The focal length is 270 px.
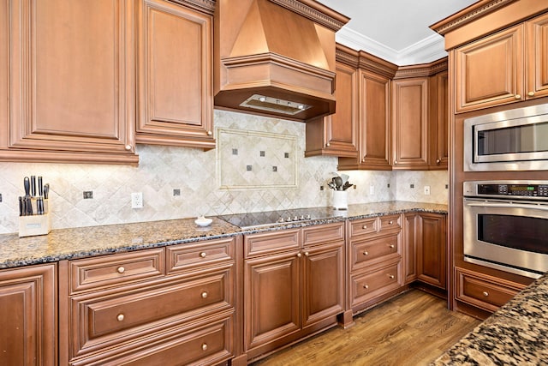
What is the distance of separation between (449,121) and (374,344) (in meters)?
2.10

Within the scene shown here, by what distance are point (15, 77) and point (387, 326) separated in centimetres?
310

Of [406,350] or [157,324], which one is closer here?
[157,324]

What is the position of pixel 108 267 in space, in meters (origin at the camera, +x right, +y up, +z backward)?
(-0.85, -0.43, -1.36)

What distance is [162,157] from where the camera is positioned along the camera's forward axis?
2.10m

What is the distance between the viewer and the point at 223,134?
236cm

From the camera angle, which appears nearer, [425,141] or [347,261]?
[347,261]

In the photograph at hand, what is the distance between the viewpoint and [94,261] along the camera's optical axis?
1.32m

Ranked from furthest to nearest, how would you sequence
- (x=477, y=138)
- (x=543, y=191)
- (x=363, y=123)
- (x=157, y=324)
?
(x=363, y=123) > (x=477, y=138) > (x=543, y=191) > (x=157, y=324)

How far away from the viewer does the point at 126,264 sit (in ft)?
4.60

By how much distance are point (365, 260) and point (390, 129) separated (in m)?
1.63

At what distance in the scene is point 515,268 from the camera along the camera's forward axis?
2115 millimetres

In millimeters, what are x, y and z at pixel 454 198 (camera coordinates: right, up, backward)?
(1696, -145, -2494)

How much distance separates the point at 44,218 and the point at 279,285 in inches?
60.6

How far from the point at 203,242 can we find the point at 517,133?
2.51 meters

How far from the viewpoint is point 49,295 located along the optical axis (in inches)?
48.6

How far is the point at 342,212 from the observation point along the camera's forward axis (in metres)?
2.60

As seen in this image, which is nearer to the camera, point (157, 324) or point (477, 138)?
point (157, 324)

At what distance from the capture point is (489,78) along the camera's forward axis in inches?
88.4

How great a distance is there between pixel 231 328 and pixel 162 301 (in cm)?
51

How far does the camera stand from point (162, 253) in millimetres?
1496

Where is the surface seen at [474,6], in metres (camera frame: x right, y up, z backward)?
(1.68, 1.48, -2.22)

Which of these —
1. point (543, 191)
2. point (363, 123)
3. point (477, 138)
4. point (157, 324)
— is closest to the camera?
point (157, 324)
